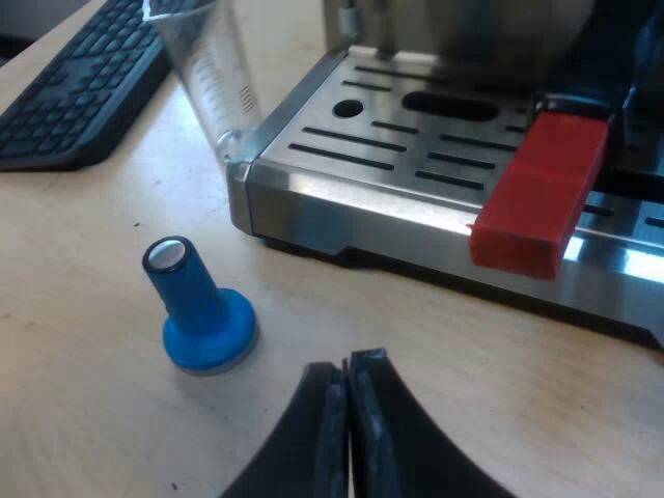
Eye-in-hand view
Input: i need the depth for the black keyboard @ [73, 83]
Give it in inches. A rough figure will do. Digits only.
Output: 21
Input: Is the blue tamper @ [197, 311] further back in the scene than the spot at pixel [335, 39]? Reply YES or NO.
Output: NO.
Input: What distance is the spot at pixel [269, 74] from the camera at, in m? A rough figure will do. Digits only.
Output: 0.52
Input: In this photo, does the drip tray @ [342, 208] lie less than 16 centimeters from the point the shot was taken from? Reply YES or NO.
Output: NO.
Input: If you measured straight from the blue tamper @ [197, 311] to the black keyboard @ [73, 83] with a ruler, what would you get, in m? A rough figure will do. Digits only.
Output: 0.33
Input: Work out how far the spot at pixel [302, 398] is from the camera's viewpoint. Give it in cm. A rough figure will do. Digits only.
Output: 10
